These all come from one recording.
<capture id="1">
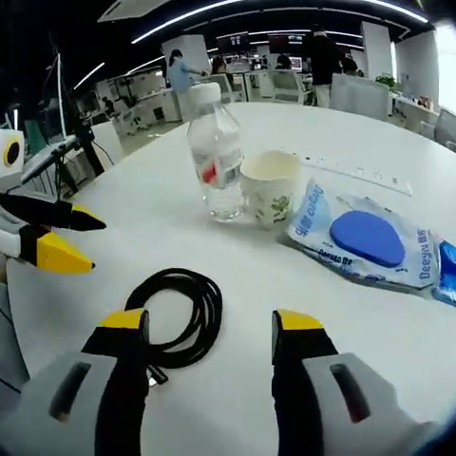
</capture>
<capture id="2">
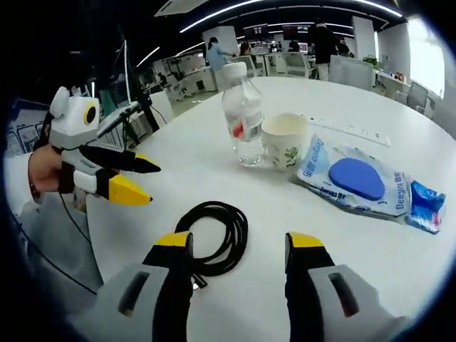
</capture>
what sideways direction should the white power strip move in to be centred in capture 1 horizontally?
left
